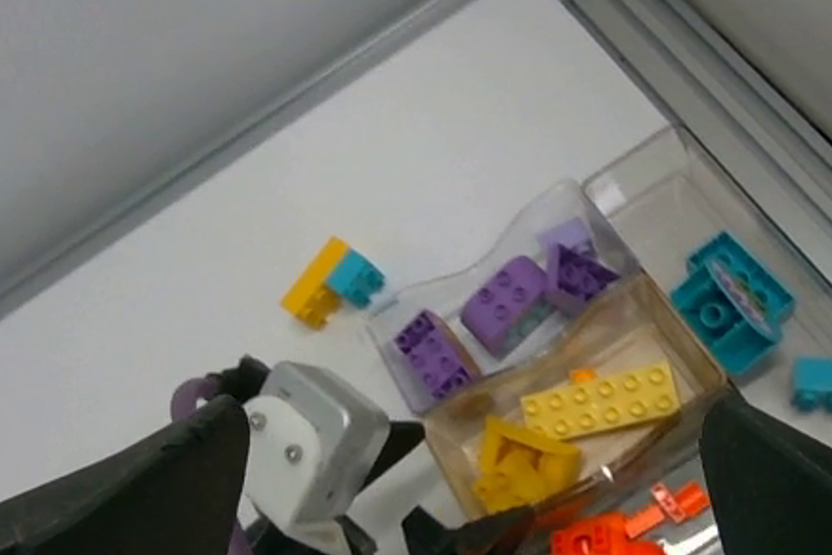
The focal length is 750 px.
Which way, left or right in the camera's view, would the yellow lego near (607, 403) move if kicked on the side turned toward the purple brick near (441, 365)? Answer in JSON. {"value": "right"}
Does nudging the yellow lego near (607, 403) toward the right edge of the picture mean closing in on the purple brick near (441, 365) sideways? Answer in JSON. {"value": "no"}
